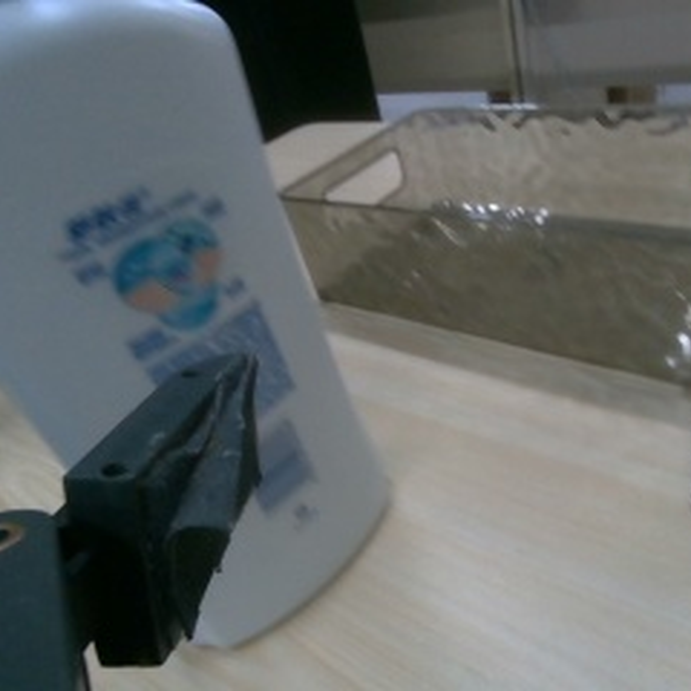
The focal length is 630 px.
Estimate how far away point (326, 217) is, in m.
0.36
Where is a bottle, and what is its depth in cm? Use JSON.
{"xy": [38, 162], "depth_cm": 13.6}
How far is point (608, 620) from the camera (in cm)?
21.1
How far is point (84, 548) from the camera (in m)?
0.07
